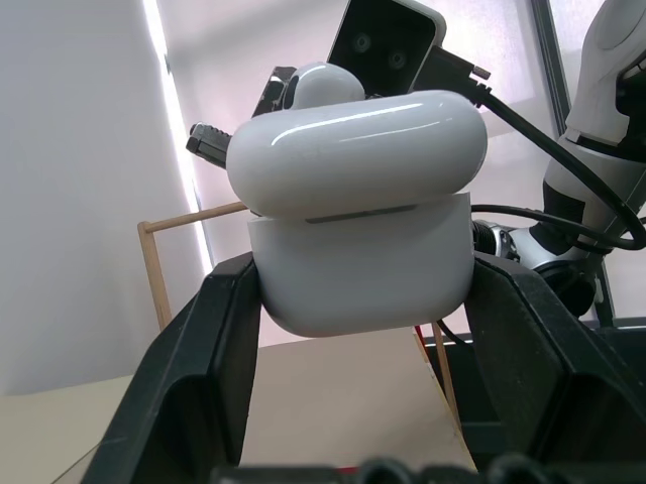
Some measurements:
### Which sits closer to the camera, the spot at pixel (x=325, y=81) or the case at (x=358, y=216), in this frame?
The case at (x=358, y=216) is closer.

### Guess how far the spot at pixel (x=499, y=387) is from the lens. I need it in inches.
It's roughly 3.0 inches from the lens.

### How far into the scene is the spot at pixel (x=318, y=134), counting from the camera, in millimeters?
Roughly 73 millimeters.

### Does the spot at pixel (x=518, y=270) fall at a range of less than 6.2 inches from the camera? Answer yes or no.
Yes.

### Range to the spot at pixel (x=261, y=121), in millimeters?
The depth is 75 millimeters.

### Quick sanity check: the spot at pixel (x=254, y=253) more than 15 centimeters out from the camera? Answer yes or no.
No.

